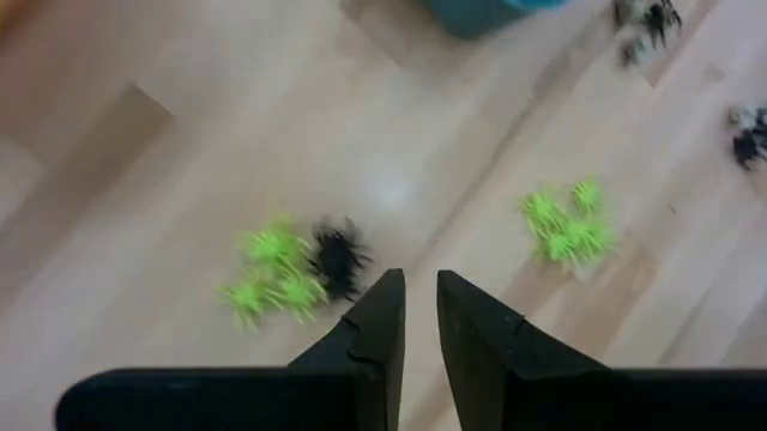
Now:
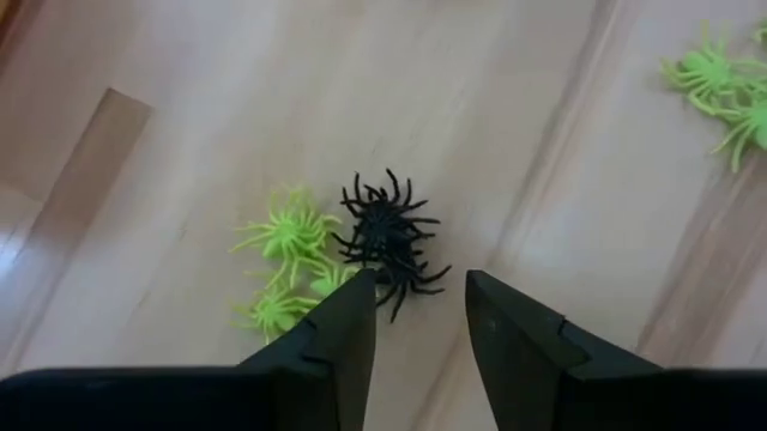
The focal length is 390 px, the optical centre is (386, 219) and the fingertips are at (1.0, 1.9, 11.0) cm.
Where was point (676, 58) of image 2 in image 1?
[530, 193]
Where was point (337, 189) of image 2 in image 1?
[309, 222]
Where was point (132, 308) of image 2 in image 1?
[129, 275]
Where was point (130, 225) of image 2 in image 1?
[137, 208]
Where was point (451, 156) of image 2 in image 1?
[390, 219]
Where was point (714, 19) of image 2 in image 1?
[552, 177]
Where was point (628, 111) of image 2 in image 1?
[496, 218]
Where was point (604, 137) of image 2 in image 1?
[479, 230]
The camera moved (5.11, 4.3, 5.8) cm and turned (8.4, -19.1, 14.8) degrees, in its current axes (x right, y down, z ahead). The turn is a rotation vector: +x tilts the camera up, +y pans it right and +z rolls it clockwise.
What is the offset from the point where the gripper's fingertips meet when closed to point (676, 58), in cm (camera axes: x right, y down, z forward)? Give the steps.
Same point in image 1: (530, 193)
Lens distortion: small
Corrected for the turn = (530, 193) rotated by (-8.4, 19.1, -14.8) degrees = (696, 188)
Disparity in y = 188 - 58 = 130 px
Pixels from centre = 188 - 219 = -31 px
Depth = (focal length · move down - pixels from centre · move ahead) / disparity = (390 · 4.3 - (-31) · 5.8) / 130 = (1677 - (-179.8)) / 130 = 1856.8 / 130 = 14.3 cm
Right of the camera ≈ 10.8 cm
Down from the camera ≈ -6.0 cm
From the fingertips = (right, down, depth) - fingertips = (10.8, -6.0, 14.3) - (1.0, 1.9, 11.0) = (9.8, -7.9, 3.3) cm
Between the fingers? no
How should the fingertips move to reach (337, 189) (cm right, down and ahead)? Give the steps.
Same point in image 1: (309, 222)
Lens distortion: small
Corrected for the turn = (309, 222) rotated by (-8.4, 19.1, -14.8) degrees = (450, 282)
Disparity in x = 450 - 337 = 113 px
Pixels from centre = 450 - 386 = 64 px
Depth = (focal length · move right - pixels from centre · move ahead) / disparity = (390 · 5.11 - 64 · 5.8) / 113 = (1992.9 - 371.2) / 113 = 1621.7 / 113 = 14.4 cm
Right of the camera = (x - centre x) · depth / focal length = (337 - 386) · 14.4 / 390 = -1.8 cm
Down from the camera = (y - centre y) · depth / focal length = (189 - 219) · 14.4 / 390 = -1.1 cm
From the fingertips = (right, down, depth) - fingertips = (-1.8, -1.1, 14.4) - (1.0, 1.9, 11.0) = (-2.8, -3.0, 3.4) cm
Between the fingers? no
